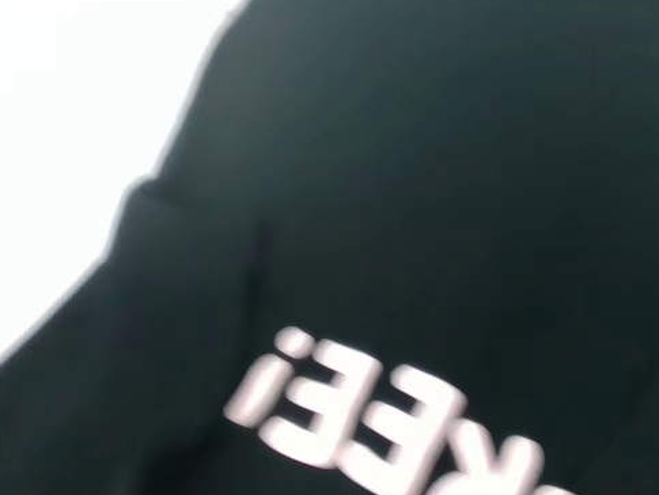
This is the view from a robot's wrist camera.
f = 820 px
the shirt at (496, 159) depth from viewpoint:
406 millimetres
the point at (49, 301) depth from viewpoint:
476 millimetres
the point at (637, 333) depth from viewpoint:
324 millimetres
